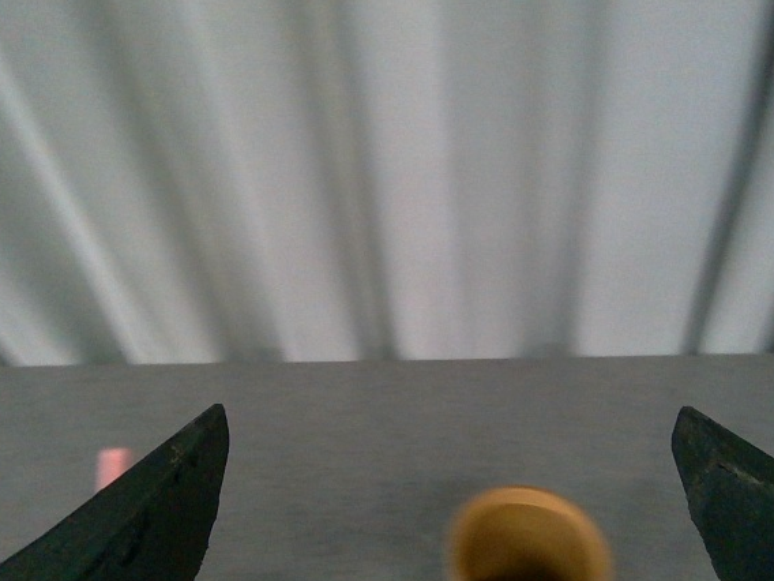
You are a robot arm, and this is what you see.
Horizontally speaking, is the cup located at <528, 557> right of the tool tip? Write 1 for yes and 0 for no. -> 1
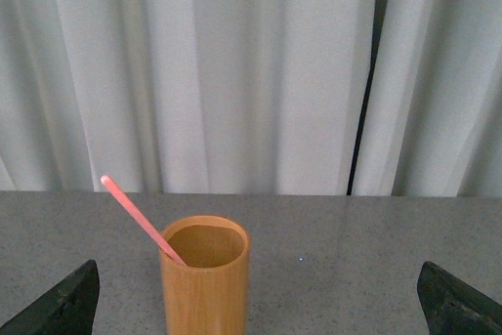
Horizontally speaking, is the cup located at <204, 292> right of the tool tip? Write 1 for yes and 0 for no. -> 0
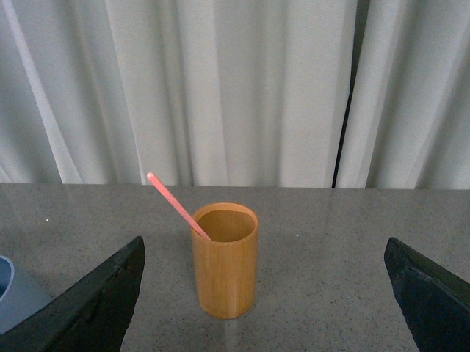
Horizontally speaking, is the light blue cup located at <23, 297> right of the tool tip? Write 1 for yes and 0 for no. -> 0
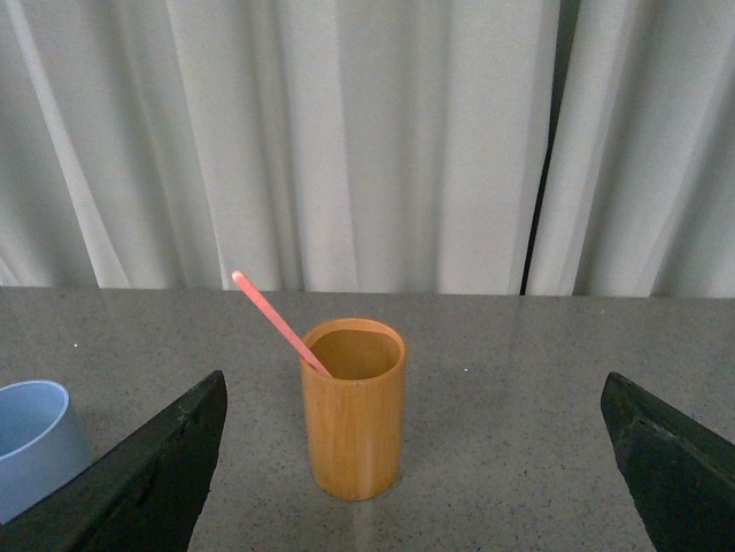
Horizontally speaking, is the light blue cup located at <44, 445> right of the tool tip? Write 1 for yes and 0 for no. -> 0
